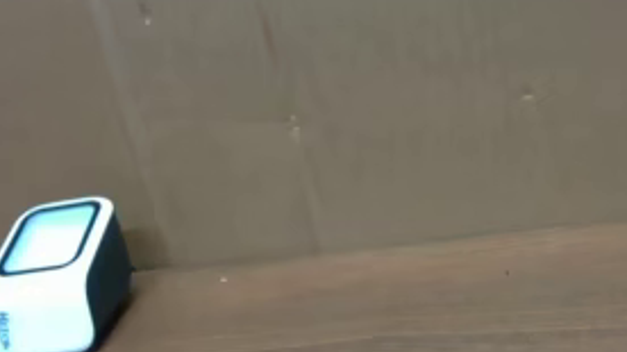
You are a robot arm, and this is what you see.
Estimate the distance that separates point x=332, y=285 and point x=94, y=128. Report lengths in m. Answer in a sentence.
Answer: The vector from point x=332, y=285 to point x=94, y=128 has a length of 0.261 m.
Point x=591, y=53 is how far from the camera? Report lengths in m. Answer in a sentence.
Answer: The camera sees point x=591, y=53 at a depth of 0.560 m.
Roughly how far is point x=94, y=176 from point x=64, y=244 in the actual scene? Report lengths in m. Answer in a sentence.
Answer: Point x=94, y=176 and point x=64, y=244 are 0.112 m apart.
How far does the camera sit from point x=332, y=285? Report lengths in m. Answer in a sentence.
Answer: The distance between the lens and point x=332, y=285 is 0.594 m.
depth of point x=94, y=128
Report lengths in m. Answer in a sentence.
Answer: The distance from the camera to point x=94, y=128 comes out to 0.679 m.
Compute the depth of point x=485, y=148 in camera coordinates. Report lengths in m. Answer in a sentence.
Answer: Point x=485, y=148 is at a depth of 0.601 m.
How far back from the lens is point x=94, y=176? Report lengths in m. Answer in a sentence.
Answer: The depth of point x=94, y=176 is 0.697 m.
